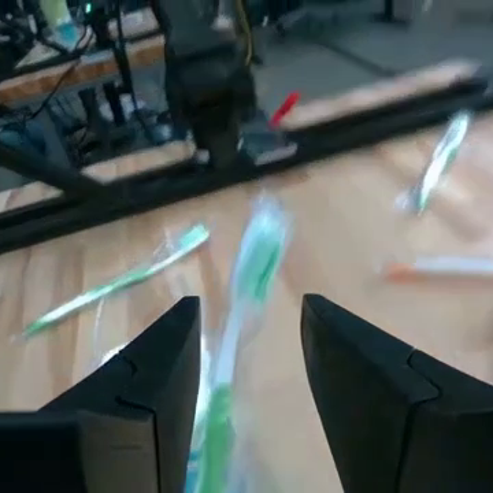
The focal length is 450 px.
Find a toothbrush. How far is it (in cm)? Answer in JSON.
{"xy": [193, 238], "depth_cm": 44.0}
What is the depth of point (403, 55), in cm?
324.3
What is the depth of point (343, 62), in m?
3.413
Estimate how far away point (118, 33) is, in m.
1.347
